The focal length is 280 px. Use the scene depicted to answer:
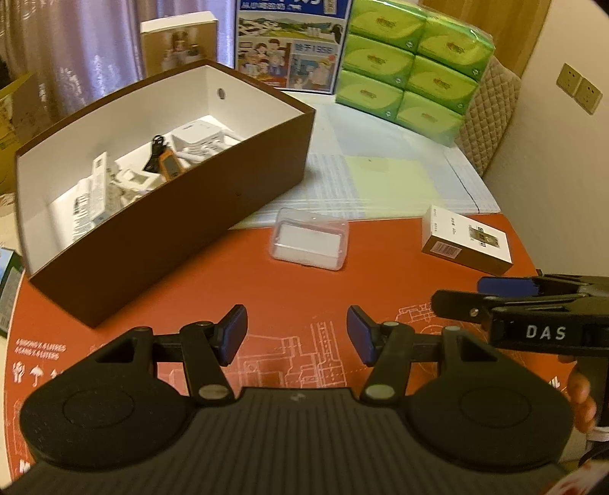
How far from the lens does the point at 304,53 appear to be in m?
0.487

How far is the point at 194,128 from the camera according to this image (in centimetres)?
38.1

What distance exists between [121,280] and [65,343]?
11.6 cm

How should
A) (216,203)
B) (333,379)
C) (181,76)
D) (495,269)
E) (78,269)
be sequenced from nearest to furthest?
1. (78,269)
2. (333,379)
3. (216,203)
4. (495,269)
5. (181,76)

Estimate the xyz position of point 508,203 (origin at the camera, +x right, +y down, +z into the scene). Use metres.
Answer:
(0.775, -0.137, 0.822)

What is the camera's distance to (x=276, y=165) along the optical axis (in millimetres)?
319

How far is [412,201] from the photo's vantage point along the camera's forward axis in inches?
15.89

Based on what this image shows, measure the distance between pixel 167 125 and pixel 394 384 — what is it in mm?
493

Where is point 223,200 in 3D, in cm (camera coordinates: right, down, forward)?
(-7.7, -4.3, 28.8)

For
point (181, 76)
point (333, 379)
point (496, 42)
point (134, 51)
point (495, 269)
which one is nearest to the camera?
point (333, 379)

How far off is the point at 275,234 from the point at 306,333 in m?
0.126

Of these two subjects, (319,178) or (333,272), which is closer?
(333,272)

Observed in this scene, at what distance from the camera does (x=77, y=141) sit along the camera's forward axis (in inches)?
11.88

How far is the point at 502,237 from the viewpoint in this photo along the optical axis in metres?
0.339

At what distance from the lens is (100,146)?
34.1 cm

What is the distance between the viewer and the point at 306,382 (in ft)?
0.803

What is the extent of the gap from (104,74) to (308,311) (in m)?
1.620

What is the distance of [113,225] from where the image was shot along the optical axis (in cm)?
19.2

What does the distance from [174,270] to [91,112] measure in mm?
264

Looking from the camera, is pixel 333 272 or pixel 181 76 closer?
pixel 333 272

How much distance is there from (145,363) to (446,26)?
564 millimetres

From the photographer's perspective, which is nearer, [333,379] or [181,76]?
[333,379]

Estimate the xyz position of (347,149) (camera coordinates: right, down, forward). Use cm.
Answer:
(8.5, -15.3, 45.6)
